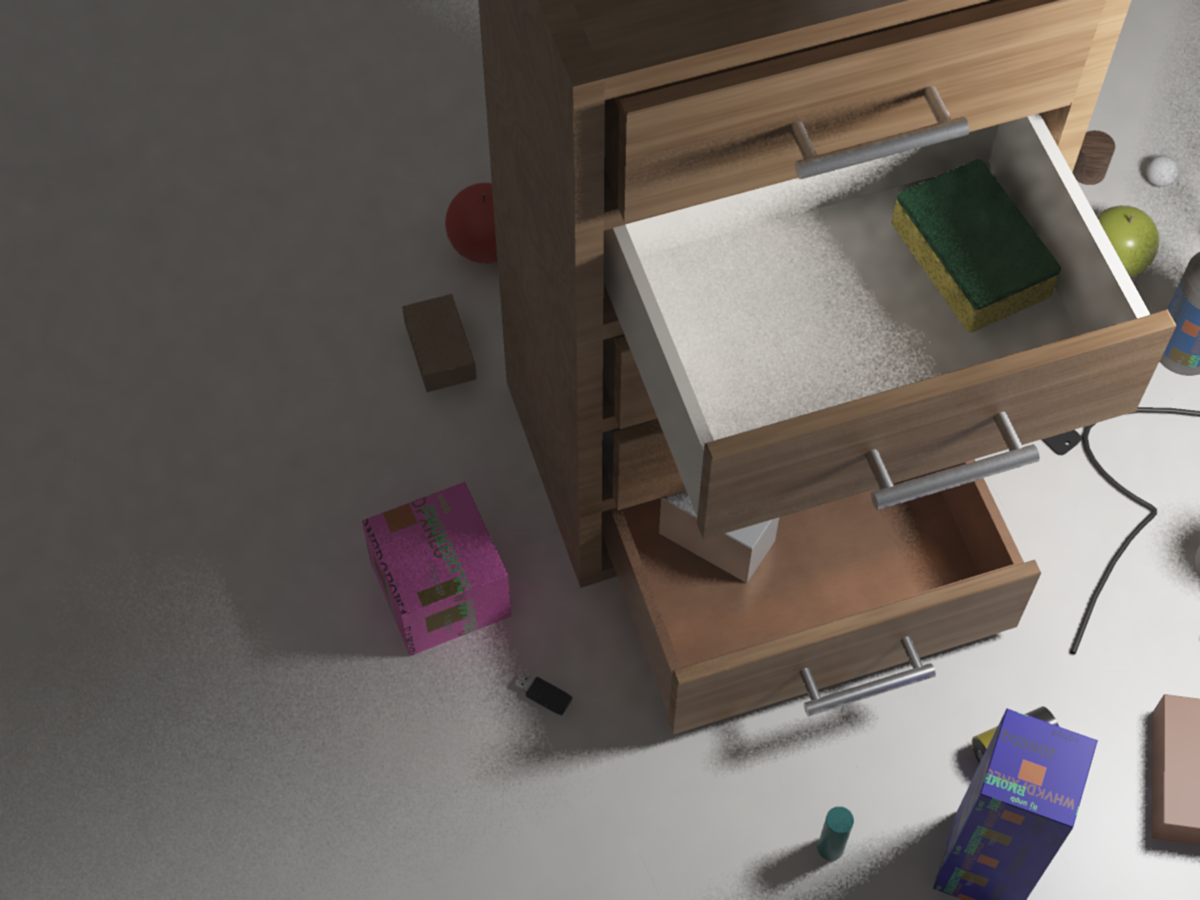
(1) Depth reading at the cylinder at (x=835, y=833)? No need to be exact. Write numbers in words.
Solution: Five feet.
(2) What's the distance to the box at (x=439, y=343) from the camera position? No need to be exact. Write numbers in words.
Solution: Six feet.
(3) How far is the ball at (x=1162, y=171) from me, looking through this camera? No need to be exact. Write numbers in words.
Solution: Six feet.
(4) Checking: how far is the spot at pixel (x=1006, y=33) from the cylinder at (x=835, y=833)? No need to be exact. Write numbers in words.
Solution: Two feet.
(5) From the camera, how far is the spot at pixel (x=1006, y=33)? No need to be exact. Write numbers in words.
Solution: Four feet.
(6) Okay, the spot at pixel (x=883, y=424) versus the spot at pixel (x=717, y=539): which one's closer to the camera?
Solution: The spot at pixel (x=883, y=424).
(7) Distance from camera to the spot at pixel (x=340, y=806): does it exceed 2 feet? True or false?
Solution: True.
